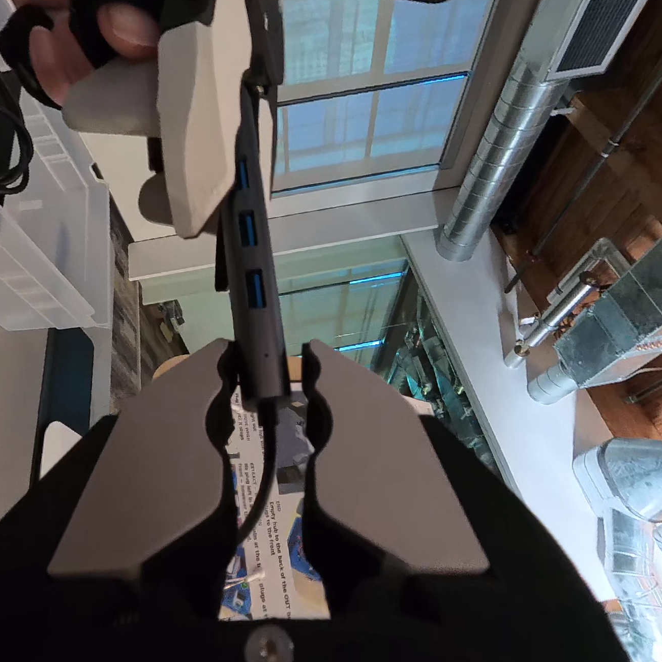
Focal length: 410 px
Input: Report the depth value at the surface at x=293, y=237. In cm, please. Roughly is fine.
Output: 360 centimeters.
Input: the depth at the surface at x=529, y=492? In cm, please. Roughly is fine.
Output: 269 centimeters.
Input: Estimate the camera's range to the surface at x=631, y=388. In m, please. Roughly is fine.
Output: 3.12 meters.
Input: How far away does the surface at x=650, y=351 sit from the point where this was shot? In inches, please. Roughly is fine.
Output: 91 inches.
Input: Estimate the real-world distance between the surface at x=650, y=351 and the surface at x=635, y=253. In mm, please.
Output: 979 millimeters.
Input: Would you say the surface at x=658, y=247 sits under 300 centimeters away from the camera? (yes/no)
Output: Yes.
